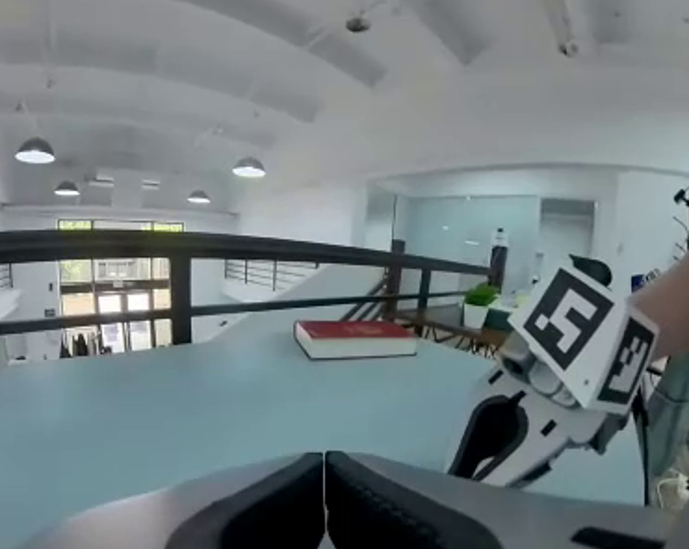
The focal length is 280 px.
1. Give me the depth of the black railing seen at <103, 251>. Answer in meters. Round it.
0.6
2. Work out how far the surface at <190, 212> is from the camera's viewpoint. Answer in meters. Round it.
6.3
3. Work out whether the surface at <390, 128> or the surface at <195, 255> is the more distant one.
surface at <390, 128>
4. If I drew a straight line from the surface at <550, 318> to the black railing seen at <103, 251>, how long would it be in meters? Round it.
0.9
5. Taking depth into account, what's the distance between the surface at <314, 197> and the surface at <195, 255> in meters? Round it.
4.9
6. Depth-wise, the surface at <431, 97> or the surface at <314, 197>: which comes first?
surface at <431, 97>
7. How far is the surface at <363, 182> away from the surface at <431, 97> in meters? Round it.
1.7
